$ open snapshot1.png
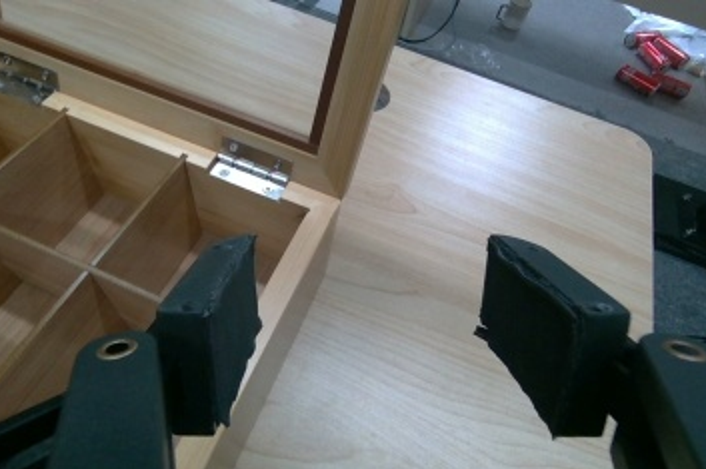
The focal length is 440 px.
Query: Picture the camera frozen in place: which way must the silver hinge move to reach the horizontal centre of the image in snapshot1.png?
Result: Right.
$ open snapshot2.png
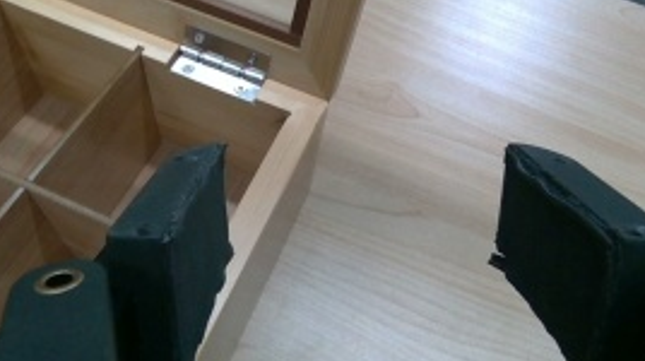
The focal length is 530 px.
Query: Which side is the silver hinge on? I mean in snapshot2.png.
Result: Left.
